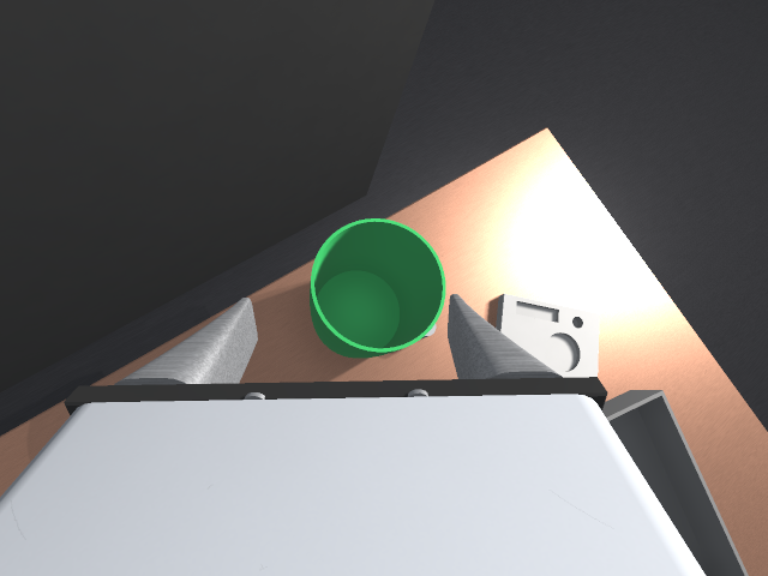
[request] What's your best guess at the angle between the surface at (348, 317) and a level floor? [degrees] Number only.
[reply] 0
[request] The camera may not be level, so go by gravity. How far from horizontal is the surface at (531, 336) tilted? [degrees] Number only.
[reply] 0
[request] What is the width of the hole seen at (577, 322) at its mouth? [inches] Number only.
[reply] 0.6
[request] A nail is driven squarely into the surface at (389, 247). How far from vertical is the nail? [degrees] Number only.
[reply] 89
